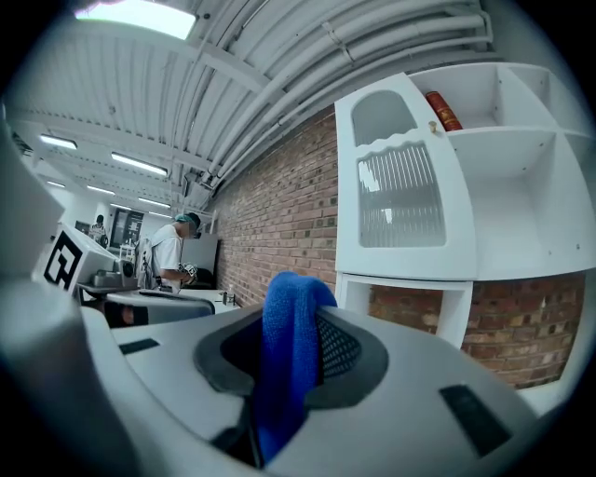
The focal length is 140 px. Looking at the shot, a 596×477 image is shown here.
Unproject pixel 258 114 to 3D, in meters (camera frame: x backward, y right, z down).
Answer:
(-1.171, -0.394, -1.275)

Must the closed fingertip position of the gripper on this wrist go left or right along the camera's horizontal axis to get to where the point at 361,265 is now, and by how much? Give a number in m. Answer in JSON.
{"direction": "right", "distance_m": 0.154}

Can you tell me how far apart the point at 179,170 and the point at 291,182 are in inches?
127.44

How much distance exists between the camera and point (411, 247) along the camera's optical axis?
23.1 cm

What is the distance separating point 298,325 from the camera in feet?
0.274

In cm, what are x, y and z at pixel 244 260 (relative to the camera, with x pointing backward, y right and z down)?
(-138.4, -53.1, 24.9)

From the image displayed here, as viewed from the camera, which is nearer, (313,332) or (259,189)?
(313,332)

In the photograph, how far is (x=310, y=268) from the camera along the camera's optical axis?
31.15 inches

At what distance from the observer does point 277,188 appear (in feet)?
3.872

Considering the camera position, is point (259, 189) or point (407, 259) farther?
point (259, 189)

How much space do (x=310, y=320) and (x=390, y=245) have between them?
263 millimetres

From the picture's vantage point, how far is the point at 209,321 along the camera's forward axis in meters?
0.065

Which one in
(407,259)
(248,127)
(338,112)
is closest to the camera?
(407,259)

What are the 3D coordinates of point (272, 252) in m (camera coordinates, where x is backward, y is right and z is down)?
(-1.070, -0.184, 0.129)

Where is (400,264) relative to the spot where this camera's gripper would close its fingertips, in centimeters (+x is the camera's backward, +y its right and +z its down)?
(-13.3, 21.5, 0.3)

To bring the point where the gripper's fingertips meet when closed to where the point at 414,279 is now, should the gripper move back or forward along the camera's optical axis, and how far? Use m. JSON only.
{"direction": "forward", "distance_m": 0.121}

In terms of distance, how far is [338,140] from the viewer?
0.401 m

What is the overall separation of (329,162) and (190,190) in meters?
3.656

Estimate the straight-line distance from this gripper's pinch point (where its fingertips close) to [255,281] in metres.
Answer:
1.173

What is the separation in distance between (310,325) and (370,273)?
0.248 m

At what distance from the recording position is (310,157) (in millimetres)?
963

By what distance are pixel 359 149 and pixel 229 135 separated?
5.255ft

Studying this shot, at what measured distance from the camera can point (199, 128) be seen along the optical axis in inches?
59.45

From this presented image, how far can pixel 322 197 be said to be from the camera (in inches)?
32.29

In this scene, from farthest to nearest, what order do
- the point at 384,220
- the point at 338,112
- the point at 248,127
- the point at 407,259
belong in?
1. the point at 248,127
2. the point at 338,112
3. the point at 384,220
4. the point at 407,259

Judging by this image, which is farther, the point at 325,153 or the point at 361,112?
the point at 325,153

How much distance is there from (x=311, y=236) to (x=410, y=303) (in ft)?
1.951
